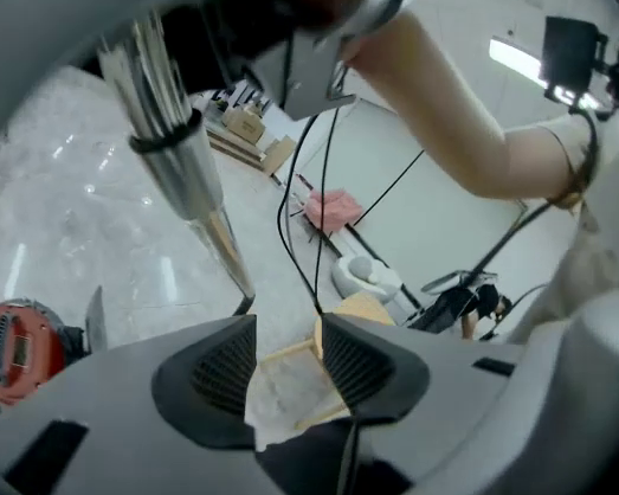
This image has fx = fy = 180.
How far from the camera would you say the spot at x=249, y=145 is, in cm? 362.5
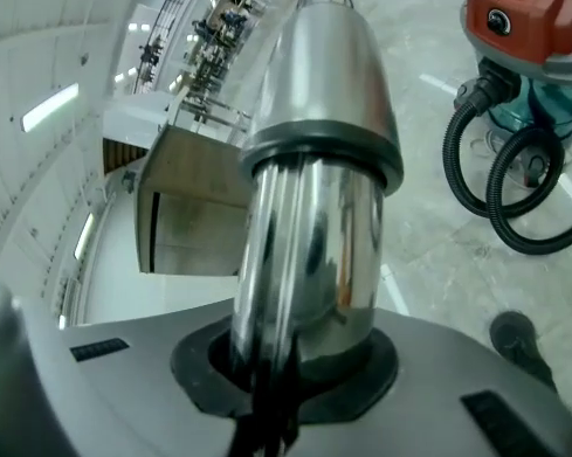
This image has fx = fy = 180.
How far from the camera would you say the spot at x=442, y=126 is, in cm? 41.2
